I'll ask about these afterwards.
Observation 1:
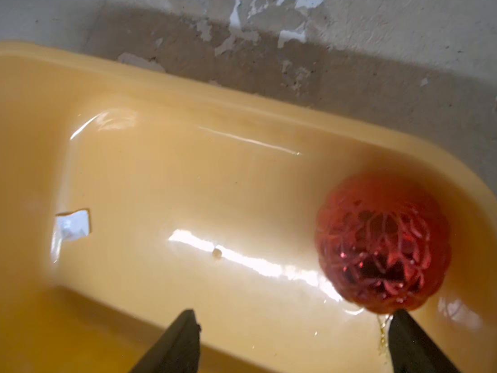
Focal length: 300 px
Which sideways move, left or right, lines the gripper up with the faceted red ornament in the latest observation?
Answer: right
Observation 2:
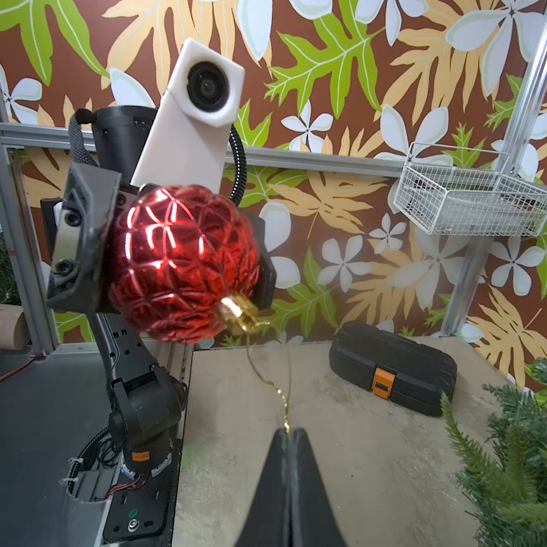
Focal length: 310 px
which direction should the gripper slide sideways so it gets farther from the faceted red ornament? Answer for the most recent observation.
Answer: right
